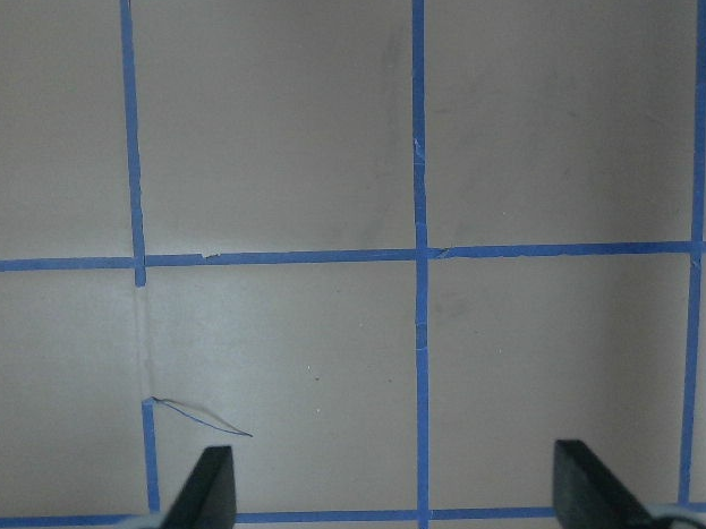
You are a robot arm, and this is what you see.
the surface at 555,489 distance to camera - 5.7 in
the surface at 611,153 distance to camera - 17.6 in
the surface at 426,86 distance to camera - 17.4 in
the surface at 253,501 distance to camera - 19.0 in
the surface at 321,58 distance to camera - 17.3 in
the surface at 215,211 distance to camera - 17.9 in
